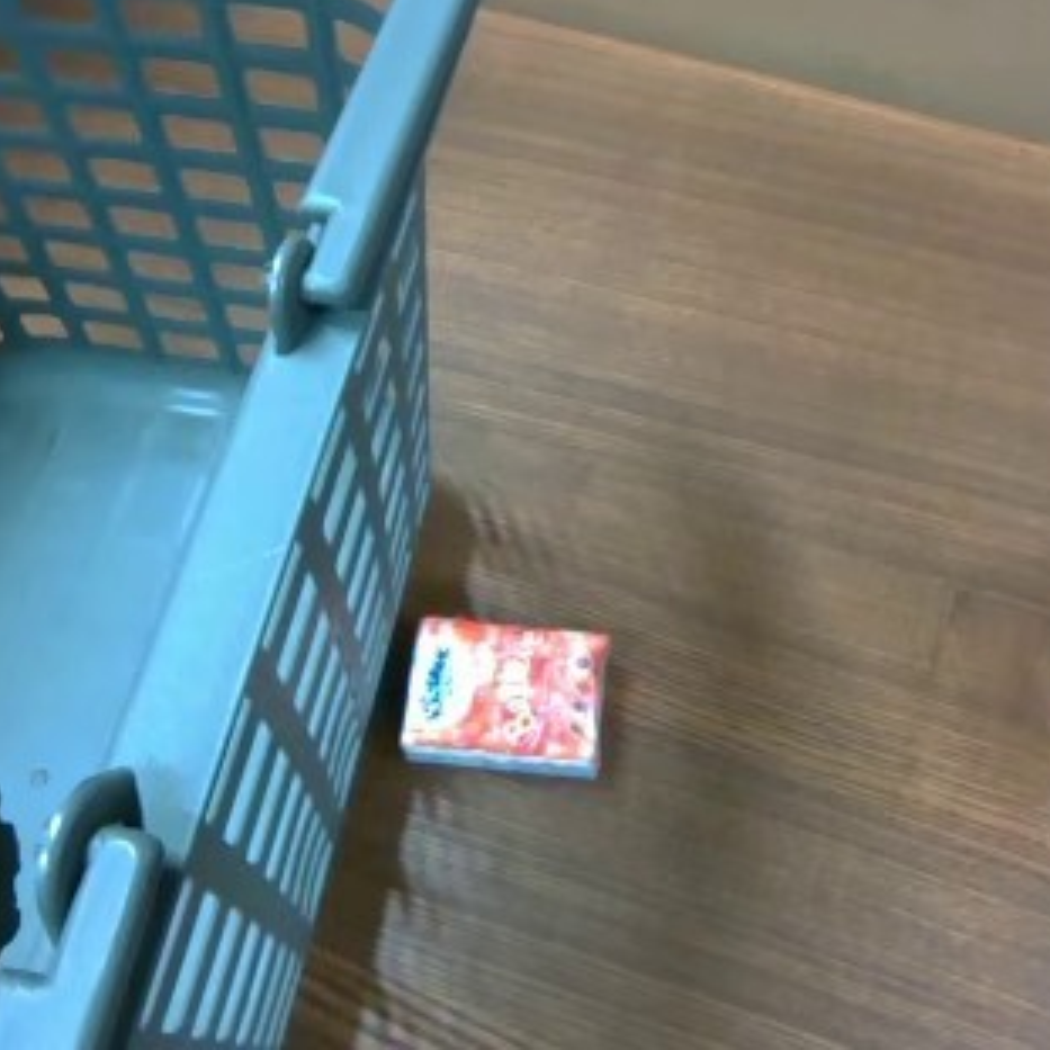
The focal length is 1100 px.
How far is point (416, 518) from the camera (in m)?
0.43
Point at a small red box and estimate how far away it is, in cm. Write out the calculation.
Pixel: (504, 680)
Opposite edges: (411, 687), (599, 706)
Apparent size = √((599 − 411)² + (706 − 687)²) = 189 px
True size ≈ 7.1 cm
Depth = focal length × true size ÷ apparent size = 1100 × 7.1 ÷ 189 = 41.3 cm
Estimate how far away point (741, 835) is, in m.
0.41
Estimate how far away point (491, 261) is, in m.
0.56
